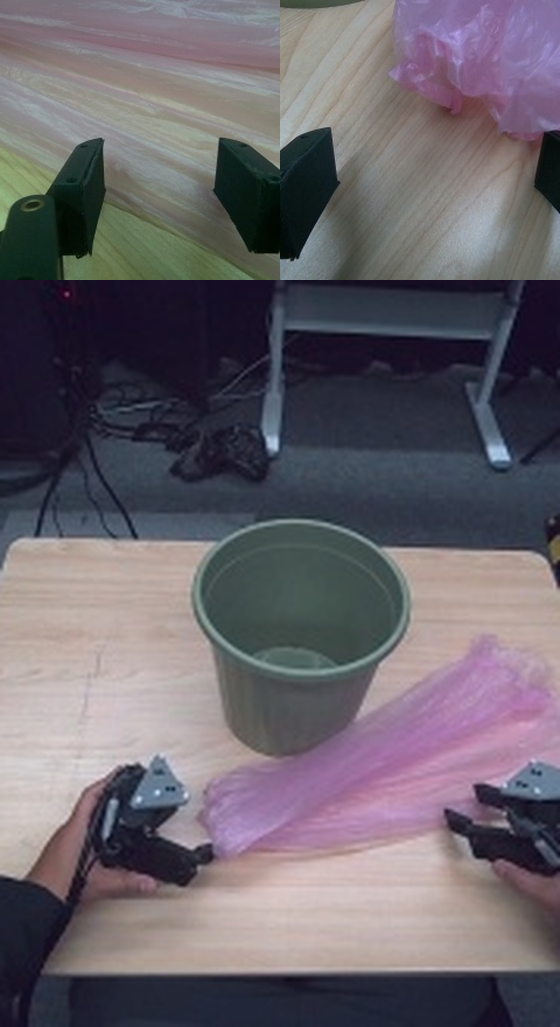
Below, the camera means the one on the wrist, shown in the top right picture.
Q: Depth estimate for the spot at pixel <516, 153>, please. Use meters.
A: approx. 0.107 m
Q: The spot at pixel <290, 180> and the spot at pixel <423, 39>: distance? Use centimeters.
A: approx. 5.6 cm
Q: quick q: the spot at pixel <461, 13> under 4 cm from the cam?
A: no
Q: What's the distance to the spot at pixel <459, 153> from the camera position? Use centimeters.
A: approx. 10.7 cm
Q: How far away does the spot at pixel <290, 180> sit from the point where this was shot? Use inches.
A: approx. 2.5 in
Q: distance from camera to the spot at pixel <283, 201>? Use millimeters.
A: approx. 60 mm
